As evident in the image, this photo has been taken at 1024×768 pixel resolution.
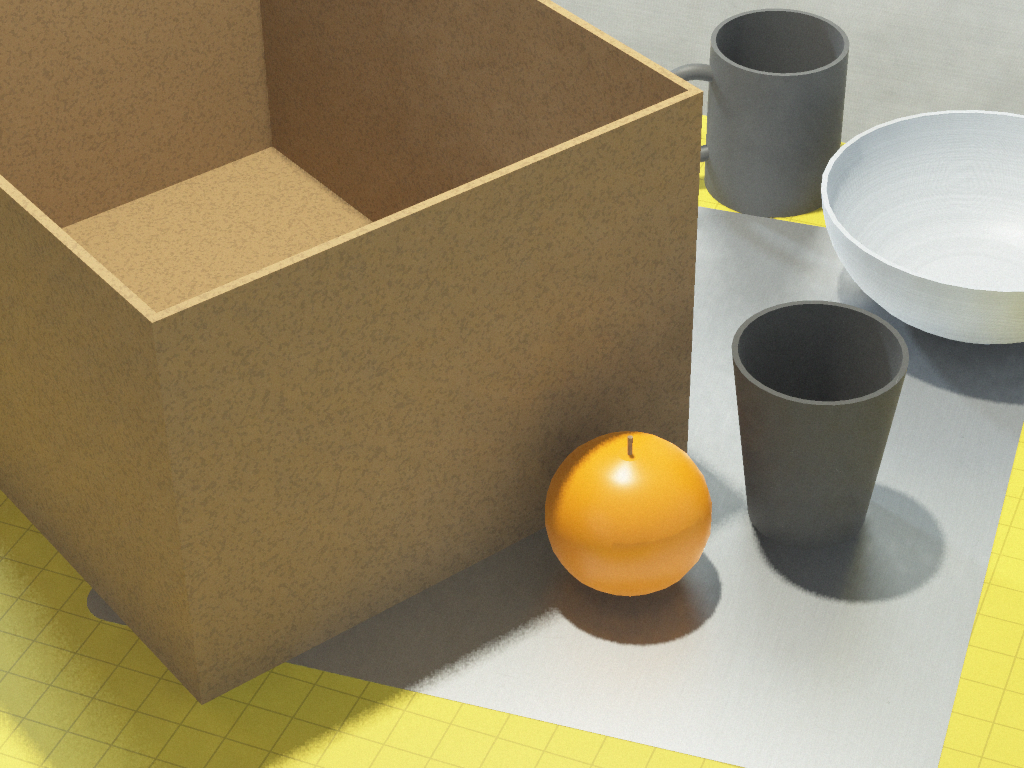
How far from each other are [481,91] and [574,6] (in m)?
0.593

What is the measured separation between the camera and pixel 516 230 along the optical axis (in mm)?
1057

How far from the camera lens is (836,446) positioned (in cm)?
111.1

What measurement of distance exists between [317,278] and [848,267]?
0.395 m

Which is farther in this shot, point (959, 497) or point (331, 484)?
point (959, 497)

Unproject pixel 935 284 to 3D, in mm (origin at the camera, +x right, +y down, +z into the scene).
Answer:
(225, -53, 1227)

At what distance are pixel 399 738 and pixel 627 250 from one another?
0.840 feet

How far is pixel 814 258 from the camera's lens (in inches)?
53.87

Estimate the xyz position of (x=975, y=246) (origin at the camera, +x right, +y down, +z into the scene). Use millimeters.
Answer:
(274, -81, 1366)

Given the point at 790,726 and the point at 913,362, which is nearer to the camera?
the point at 790,726

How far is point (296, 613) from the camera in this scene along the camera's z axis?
42.92 inches

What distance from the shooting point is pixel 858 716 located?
106.9 centimetres

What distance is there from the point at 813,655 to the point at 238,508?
0.285 metres

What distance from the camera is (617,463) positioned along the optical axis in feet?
3.610

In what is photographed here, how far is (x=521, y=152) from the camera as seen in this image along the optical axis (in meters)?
1.232

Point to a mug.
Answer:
(772, 113)

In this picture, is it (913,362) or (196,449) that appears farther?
(913,362)

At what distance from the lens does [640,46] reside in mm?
1812
